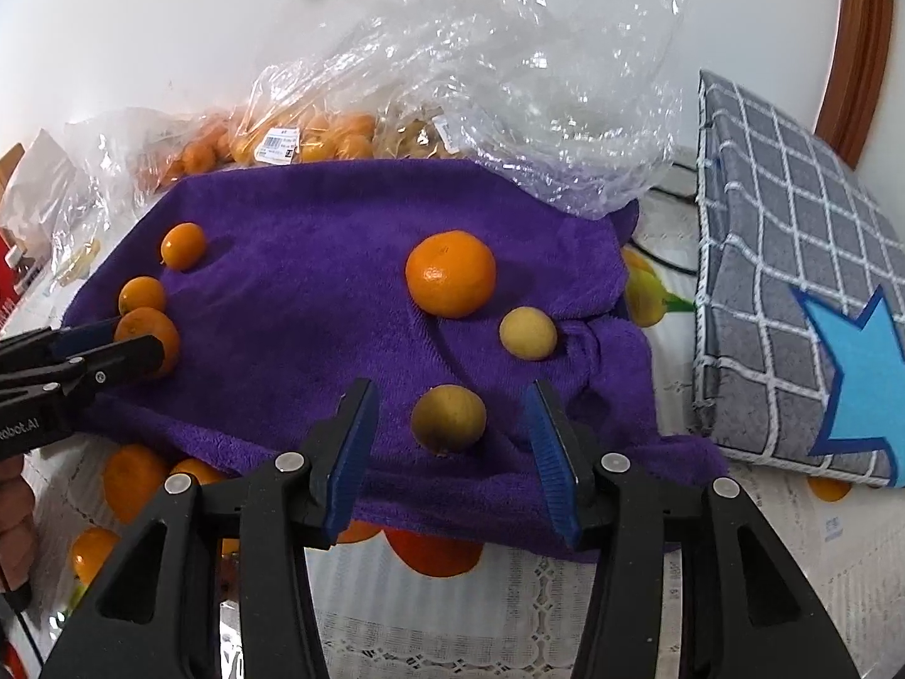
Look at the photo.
Q1. What displacement of the orange at (450,274), in camera-frame left/right, up/down and forward/back, would make it coincide with the towel at (319,302)?
a: right 7 centimetres, then down 1 centimetre, then forward 3 centimetres
b: left 7 centimetres, then down 1 centimetre, then forward 3 centimetres
A1. b

Q2. I need the pale round fruit at (527,332) at the towel at (319,302). Do I move it left or right in the picture?
a: right
b: left
A2. b

Q3. Which way does the towel at (319,302) need to move relative to the camera to reach the yellow-brown fruit at (447,418), farther or closer?
a: farther
b: closer
A3. b

Q4. Is the width of the pale round fruit at (527,332) smaller than 1 centimetre?
a: No
b: Yes
A4. a

Q5. Should the towel at (319,302) go down or up in the frame in order to reach the yellow-brown fruit at (447,418)?
a: up
b: down
A5. b

Q6. If the yellow-brown fruit at (447,418) had to go to where the pale round fruit at (527,332) is, what would the move be in the camera's left/right, up/down and forward/back directions?
a: left 3 centimetres, then down 3 centimetres, then forward 3 centimetres
b: right 3 centimetres, then down 3 centimetres, then forward 3 centimetres
c: left 3 centimetres, then up 3 centimetres, then forward 3 centimetres
d: right 3 centimetres, then up 3 centimetres, then forward 3 centimetres
A6. d

